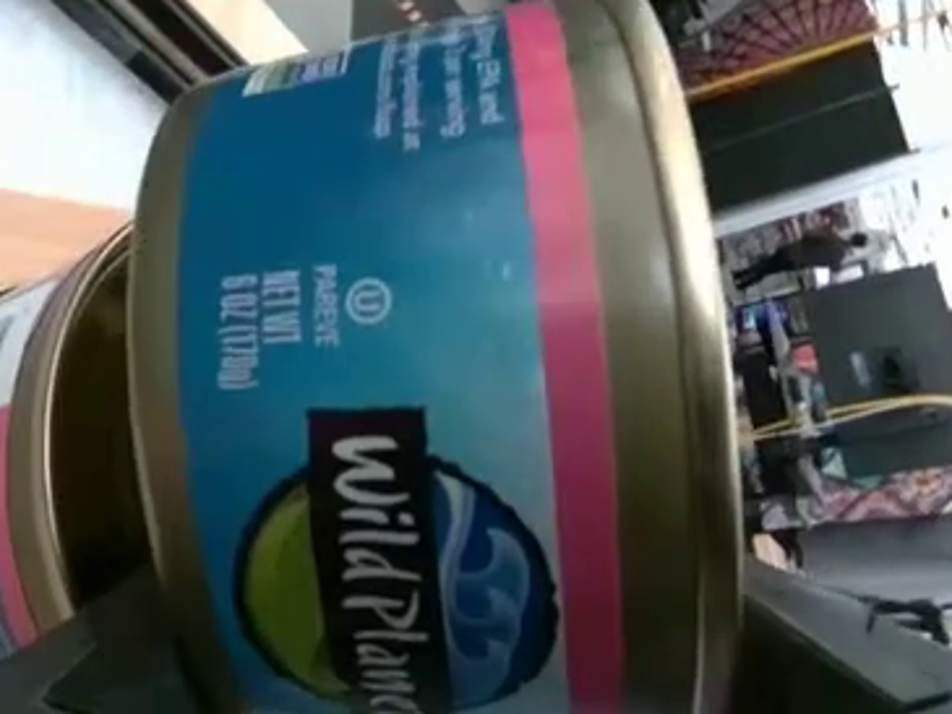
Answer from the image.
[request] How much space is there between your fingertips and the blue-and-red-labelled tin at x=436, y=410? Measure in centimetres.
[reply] 4.8 centimetres.
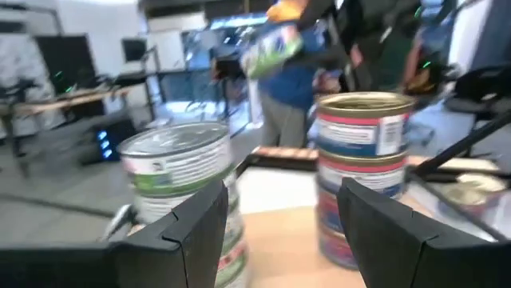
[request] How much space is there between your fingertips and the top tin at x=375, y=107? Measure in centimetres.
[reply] 13.8 centimetres.
